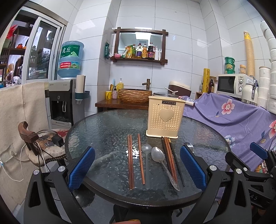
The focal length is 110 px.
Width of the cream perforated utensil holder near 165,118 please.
roughly 133 mm
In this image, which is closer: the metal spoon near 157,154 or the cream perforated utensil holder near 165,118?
the metal spoon
